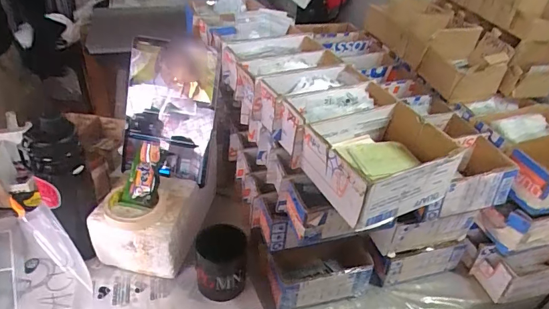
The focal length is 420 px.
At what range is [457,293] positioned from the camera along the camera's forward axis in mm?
717

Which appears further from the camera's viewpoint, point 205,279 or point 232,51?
point 232,51

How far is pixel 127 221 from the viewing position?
0.639 metres

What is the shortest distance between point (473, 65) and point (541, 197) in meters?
0.336

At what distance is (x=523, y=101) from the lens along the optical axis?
799mm

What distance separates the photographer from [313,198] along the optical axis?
0.577 meters

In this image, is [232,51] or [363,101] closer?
[363,101]

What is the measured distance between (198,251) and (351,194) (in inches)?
11.20

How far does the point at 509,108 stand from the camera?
2.578ft

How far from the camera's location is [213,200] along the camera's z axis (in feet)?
2.888

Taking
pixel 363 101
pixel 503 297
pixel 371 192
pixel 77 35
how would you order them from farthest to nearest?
pixel 77 35 > pixel 503 297 > pixel 363 101 > pixel 371 192

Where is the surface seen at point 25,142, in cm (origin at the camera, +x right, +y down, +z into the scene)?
(-34.7, -1.7, 58.1)

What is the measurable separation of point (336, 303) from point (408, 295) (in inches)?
4.90

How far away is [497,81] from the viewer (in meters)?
0.777

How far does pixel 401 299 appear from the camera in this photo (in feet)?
2.273

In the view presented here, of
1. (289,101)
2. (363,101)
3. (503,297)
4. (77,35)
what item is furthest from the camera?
(77,35)

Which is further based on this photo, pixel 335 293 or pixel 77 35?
pixel 77 35

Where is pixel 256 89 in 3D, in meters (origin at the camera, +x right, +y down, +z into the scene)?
(-0.027, -0.097, 0.625)

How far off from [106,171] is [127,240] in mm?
225

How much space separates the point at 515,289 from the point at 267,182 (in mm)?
445

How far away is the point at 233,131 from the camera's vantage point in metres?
0.800

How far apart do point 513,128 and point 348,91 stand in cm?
32.1

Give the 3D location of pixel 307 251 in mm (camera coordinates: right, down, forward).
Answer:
(57, 168, 717)
